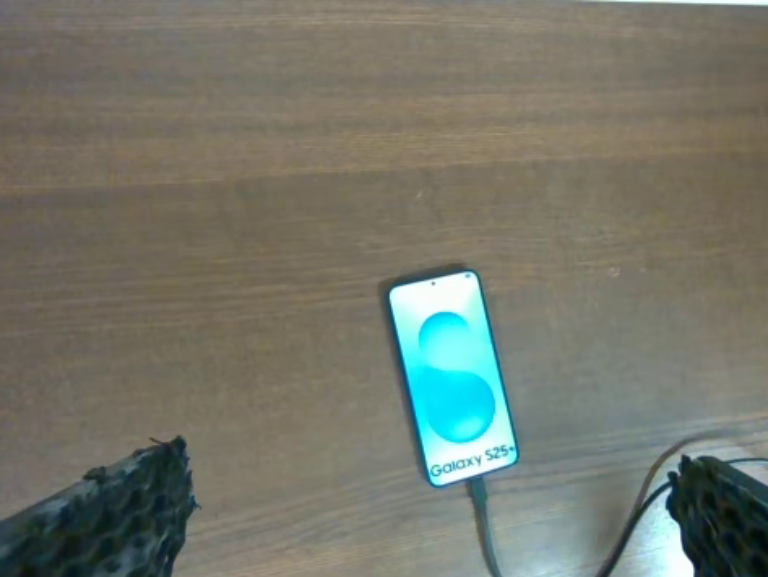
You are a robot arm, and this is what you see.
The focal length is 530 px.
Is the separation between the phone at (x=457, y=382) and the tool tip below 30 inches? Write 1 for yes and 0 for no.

1

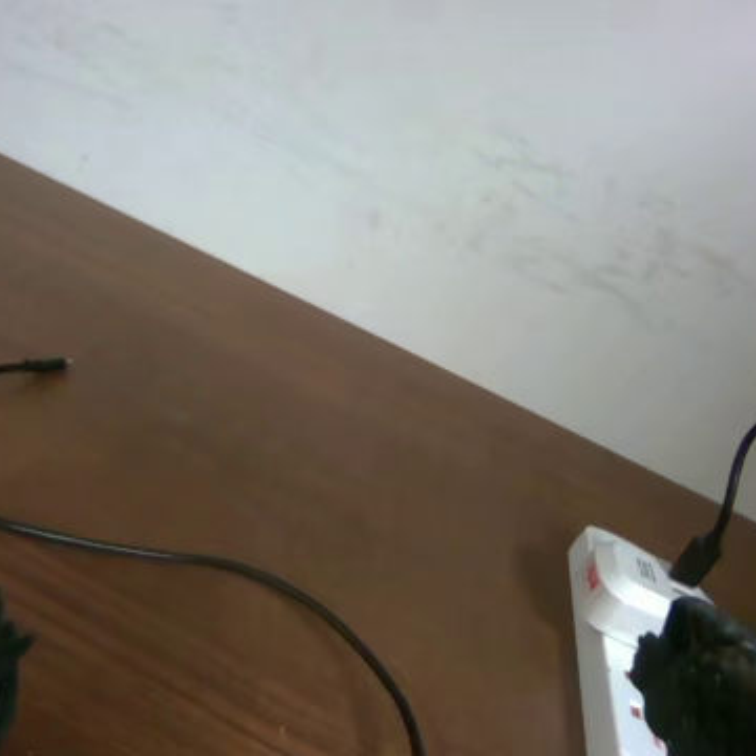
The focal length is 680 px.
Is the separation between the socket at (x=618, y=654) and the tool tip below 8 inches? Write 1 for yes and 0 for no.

0

